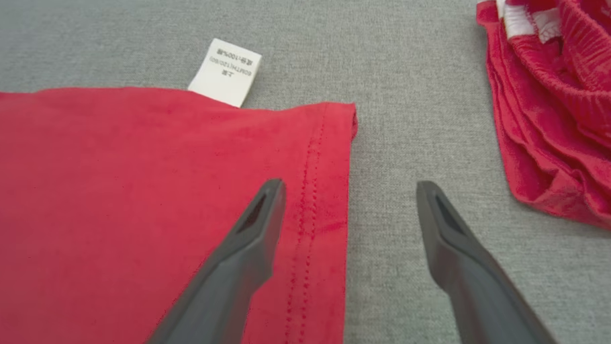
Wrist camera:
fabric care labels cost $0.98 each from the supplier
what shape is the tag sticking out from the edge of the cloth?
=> It's a small rectangle.
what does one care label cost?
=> $0.98
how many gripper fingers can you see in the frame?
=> two
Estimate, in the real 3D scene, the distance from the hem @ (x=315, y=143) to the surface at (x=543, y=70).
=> Approx. 4.4 in
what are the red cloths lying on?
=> a grey fabric surface
